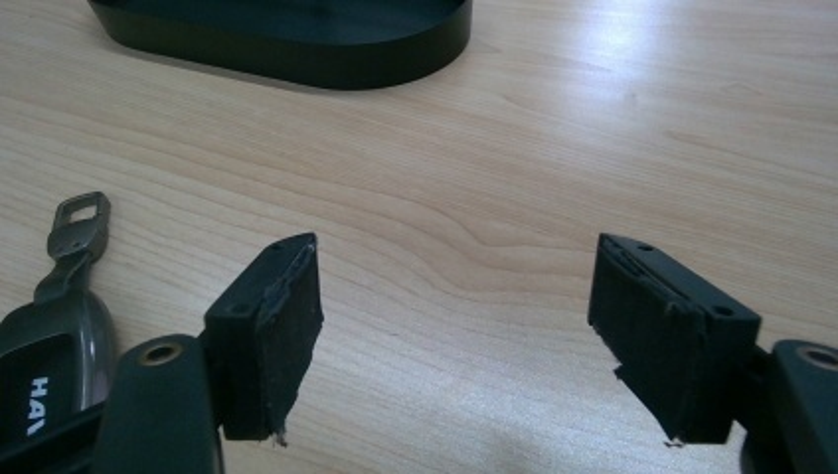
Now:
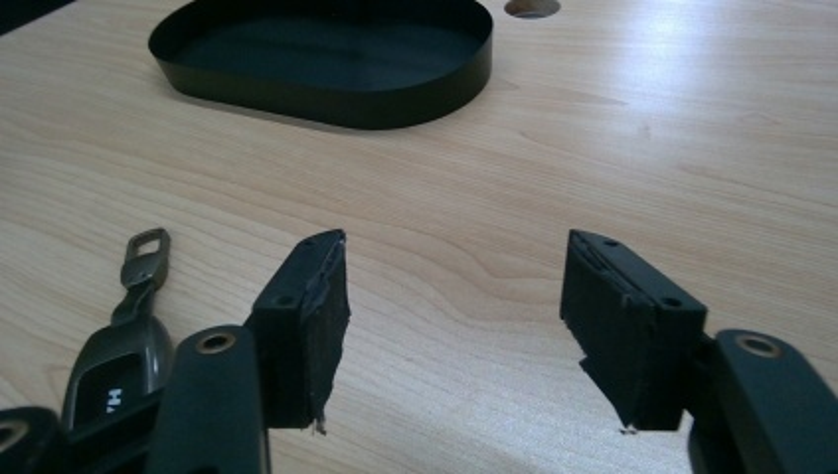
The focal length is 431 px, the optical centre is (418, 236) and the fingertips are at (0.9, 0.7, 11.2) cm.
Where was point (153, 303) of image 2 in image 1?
[89, 277]
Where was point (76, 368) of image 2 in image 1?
out of view
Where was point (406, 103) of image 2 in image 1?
[382, 60]
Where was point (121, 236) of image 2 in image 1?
[48, 201]
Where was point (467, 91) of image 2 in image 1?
[447, 52]
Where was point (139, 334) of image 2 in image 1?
[71, 313]
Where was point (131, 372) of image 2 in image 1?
[61, 354]
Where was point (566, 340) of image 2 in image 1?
[565, 311]
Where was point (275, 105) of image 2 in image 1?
[233, 61]
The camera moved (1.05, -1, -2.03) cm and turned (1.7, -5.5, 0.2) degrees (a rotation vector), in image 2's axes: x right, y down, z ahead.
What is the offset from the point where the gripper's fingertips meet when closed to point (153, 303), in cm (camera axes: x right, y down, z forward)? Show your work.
Same point in image 1: (89, 277)
Lens distortion: small
With the camera's turn undone = (89, 277) rotated by (-1.7, 5.5, -0.2) degrees = (149, 288)
Shift in y = 288 - 303 = -15 px
Pixels from centre = 288 - 236 = 52 px
Depth = (focal length · move down - pixels from centre · move ahead) / shift = (431 · (-1) - 52 · (-2.03)) / (-15) = (-431 - (-105.56)) / (-15) = -325.44 / (-15) = 21.7 cm
Right of the camera ≈ -13.5 cm
Down from the camera ≈ 3.4 cm
From the fingertips = (right, down, depth) - fingertips = (-13.5, 3.4, 21.7) - (0.9, 0.7, 11.2) = (-14.4, 2.7, 10.5) cm
Is that point where the fingertips would close? no
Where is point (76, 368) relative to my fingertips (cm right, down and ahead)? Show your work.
Same point in image 1: out of view, so can't triangulate
Depth by eye ≈ 17.7 cm
Right of the camera ≈ -14.2 cm
Down from the camera ≈ 5.5 cm
From the fingertips = (right, down, depth) - fingertips = (-14.2, 5.5, 17.7) - (0.9, 0.7, 11.2) = (-15.1, 4.8, 6.5) cm
Is that point where the fingertips would close? no
